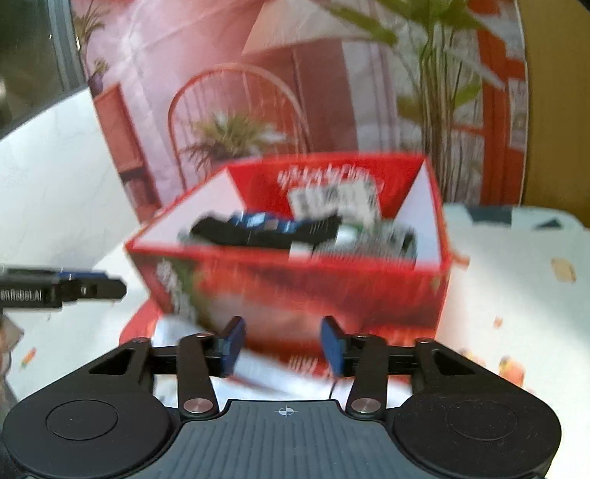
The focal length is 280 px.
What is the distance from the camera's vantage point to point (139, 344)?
0.078 meters

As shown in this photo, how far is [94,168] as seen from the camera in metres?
0.987

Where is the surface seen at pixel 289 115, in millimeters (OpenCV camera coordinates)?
(-10, -289, 620)

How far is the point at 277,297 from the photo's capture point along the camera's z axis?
0.222 m

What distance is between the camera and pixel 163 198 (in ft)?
2.978

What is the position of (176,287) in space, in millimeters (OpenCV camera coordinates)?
(-122, 49, 273)

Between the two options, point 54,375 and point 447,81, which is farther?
point 447,81

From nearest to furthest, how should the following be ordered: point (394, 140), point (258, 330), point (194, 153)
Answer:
point (258, 330) → point (394, 140) → point (194, 153)

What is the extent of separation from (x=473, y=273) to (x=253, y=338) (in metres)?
0.286

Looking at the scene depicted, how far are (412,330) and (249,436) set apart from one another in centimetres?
17.8

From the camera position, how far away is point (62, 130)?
2.748 ft

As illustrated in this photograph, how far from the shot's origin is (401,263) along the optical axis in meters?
0.169

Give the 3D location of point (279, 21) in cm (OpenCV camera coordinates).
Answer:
(-2.7, -47.8, 48.9)

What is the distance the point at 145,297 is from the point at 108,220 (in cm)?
94.2

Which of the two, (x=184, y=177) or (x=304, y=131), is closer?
(x=304, y=131)

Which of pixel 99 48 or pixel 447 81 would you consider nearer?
pixel 447 81

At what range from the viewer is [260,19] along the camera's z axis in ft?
1.619

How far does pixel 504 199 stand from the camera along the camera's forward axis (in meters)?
0.523

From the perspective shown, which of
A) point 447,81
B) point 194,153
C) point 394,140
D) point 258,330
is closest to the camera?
point 258,330

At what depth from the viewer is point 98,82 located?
70.0cm

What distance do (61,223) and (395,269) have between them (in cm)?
133.5

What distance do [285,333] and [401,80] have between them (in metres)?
0.531

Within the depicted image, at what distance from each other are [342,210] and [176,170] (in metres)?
0.625
